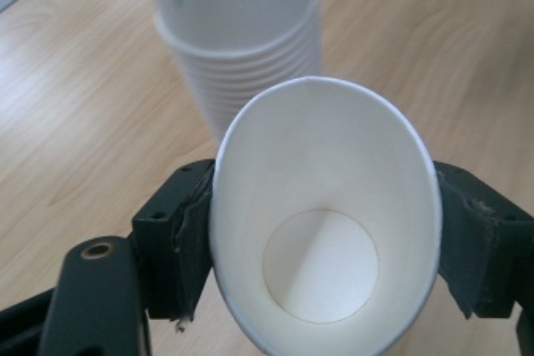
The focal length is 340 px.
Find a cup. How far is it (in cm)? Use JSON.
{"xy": [326, 260], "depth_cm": 12.4}
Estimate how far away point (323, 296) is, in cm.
11.7
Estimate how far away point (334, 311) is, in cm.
11.4
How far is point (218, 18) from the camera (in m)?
0.12
